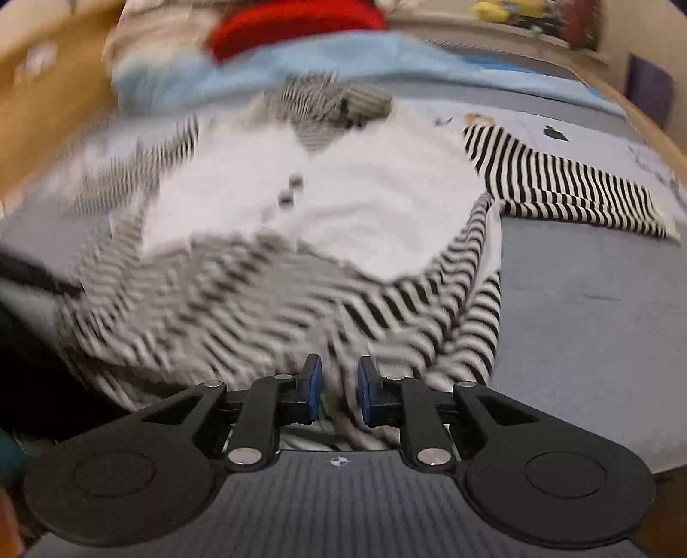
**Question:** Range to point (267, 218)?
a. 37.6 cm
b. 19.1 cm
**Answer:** a.

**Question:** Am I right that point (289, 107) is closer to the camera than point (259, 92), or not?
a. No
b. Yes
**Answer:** b.

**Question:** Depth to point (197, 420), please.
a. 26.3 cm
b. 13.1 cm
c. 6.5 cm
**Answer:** c.

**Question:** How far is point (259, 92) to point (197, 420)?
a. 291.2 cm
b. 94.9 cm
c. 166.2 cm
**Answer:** b.

